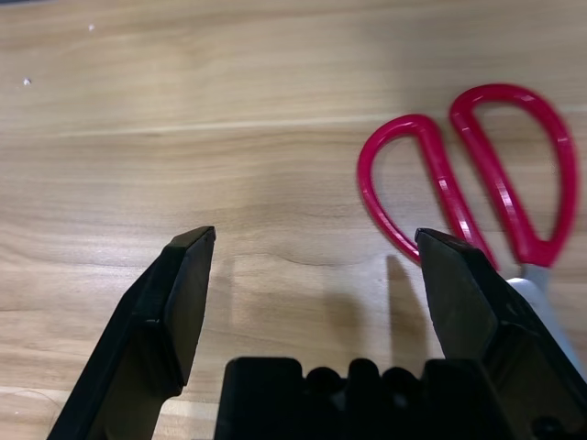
Pixel 128,354 lies at roughly 0.071 meters from the camera.
A string stretched from pixel 348,299 to pixel 38,240 would measure 0.168 meters.
Pixel 101,84 is at a depth of 0.216 meters.
